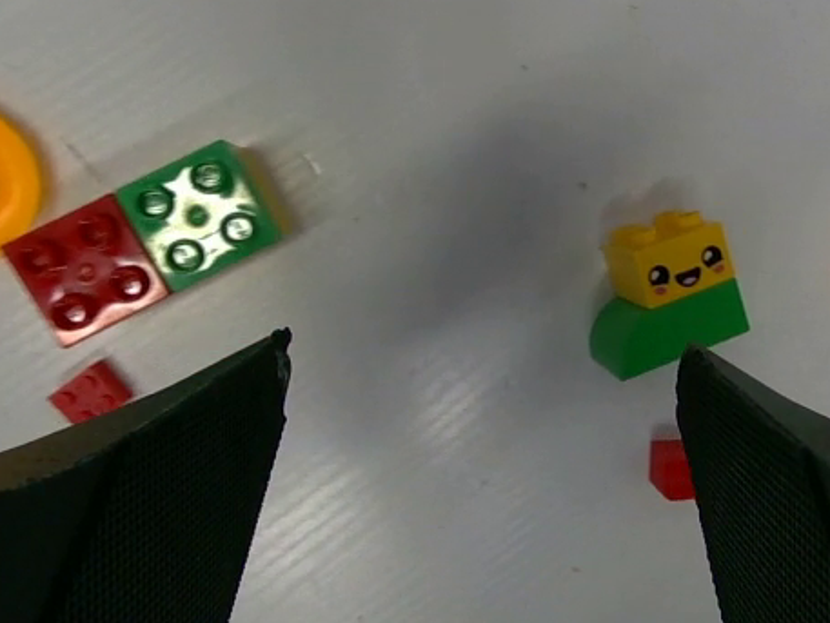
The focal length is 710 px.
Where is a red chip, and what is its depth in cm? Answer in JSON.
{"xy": [669, 467], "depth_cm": 25.7}
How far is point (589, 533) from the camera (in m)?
0.27
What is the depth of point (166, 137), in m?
0.23
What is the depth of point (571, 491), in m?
0.26
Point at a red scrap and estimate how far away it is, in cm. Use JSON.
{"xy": [89, 391], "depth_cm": 22.1}
